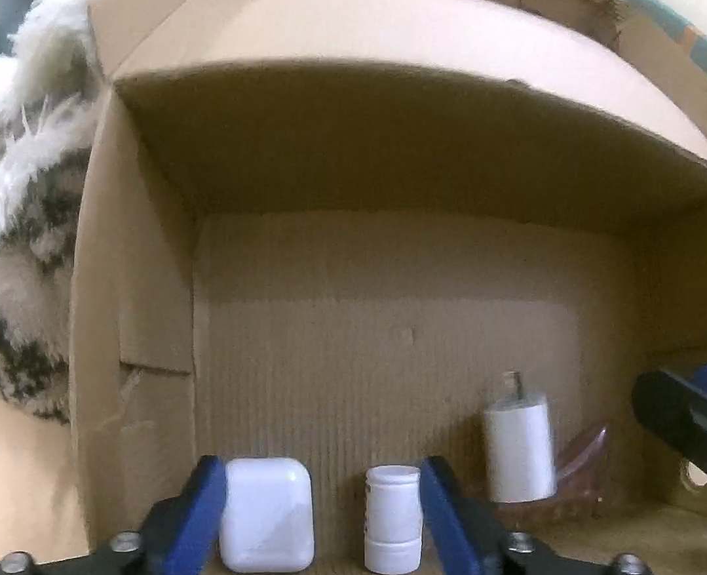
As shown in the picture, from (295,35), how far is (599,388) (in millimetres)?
227

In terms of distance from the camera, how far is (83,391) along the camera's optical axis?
7.7 cm

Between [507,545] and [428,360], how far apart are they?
123 mm

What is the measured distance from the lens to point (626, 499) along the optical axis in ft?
0.594

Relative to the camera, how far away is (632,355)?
0.207 metres

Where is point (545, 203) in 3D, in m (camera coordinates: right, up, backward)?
(0.098, 0.046, -0.189)

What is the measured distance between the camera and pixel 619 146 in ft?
0.423

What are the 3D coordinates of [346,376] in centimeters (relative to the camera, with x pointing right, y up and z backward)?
(-0.3, -4.1, -18.2)

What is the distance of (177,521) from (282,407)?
10.0 centimetres

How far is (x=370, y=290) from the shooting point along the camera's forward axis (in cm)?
19.3

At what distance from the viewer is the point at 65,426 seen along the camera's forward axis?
0.552 feet

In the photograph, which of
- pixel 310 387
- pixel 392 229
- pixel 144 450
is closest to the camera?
pixel 144 450

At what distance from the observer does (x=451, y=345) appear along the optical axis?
192mm

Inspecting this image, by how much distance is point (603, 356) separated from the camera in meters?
0.203

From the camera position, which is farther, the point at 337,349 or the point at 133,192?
the point at 337,349

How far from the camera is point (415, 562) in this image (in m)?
0.146

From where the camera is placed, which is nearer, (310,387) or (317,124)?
(317,124)

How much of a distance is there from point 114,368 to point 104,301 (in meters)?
0.019

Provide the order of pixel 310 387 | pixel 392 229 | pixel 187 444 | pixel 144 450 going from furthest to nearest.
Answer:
pixel 392 229 > pixel 310 387 > pixel 187 444 > pixel 144 450

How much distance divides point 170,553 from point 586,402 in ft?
0.707

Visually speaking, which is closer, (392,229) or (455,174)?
(455,174)

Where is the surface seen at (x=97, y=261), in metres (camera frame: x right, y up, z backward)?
(-0.065, 0.009, -0.089)

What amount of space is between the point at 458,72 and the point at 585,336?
0.166 m
